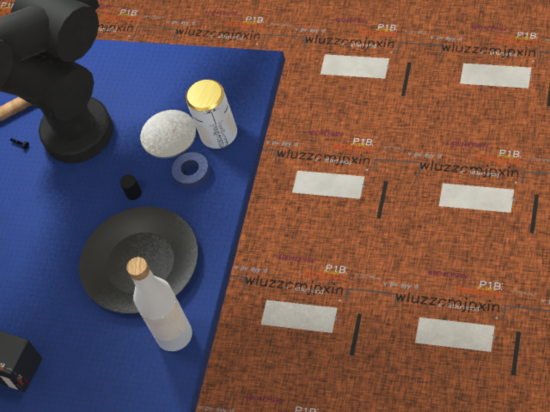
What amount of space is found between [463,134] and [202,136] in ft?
3.734

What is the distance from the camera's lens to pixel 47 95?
2178 millimetres

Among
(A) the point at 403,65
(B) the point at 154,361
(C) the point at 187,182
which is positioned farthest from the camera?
(A) the point at 403,65

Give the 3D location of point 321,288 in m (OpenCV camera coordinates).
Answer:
(0.110, 0.195, 3.090)

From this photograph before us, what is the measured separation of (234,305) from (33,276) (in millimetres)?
943

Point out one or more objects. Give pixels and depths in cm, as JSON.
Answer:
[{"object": "can", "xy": [211, 113], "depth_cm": 220.6}]

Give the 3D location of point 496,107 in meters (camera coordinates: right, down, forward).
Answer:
(0.550, -0.244, 3.269)

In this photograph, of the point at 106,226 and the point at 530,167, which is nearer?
the point at 106,226

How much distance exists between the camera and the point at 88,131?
2.321 m

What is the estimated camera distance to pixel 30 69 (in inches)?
83.46

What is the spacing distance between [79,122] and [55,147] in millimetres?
69

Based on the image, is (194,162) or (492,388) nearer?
(194,162)

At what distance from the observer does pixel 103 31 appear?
3.624 metres

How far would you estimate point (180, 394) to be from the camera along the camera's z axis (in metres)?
2.064

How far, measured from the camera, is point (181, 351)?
82.80 inches

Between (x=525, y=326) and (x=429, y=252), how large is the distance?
0.292 metres

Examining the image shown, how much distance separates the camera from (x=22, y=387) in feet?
6.895

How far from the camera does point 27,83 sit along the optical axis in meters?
2.125
